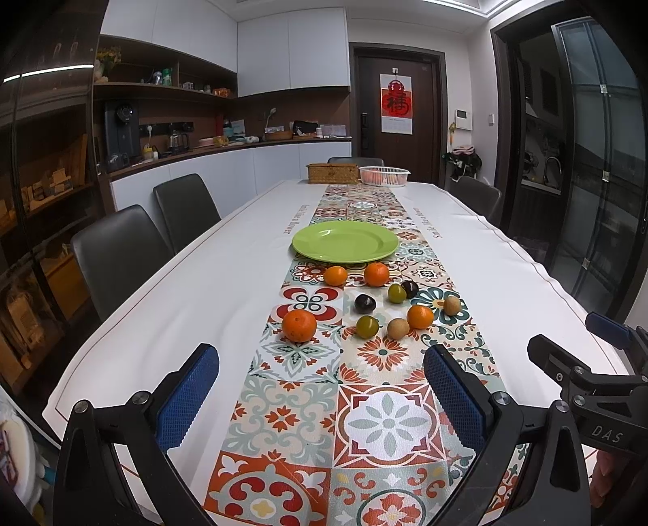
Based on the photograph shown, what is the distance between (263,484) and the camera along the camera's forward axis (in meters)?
0.144

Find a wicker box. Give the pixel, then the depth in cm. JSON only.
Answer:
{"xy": [333, 173], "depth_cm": 117.4}

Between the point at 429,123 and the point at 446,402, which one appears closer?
the point at 446,402

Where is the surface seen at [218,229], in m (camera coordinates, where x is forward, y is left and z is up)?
(0.669, 0.295, 0.131)

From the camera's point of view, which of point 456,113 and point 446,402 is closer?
point 446,402

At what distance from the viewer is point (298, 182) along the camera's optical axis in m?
1.307

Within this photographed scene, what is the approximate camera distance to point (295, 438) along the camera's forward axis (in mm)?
186

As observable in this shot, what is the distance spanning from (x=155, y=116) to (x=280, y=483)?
1987 millimetres

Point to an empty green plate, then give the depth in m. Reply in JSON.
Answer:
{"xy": [345, 242], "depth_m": 0.534}

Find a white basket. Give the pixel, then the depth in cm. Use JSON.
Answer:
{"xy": [385, 176], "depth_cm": 109.9}

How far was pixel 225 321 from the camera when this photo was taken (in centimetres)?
32.8

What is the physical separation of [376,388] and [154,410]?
217 millimetres

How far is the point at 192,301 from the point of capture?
14.59 inches

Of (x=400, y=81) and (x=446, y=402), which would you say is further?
(x=400, y=81)

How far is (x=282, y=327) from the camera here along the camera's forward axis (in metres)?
0.286

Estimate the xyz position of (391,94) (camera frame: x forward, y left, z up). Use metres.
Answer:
(1.989, -0.725, 1.859)

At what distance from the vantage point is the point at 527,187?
1.516 m

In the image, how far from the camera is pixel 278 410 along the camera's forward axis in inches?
8.33

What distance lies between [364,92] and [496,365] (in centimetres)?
267.6

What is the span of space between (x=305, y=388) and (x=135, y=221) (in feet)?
2.968
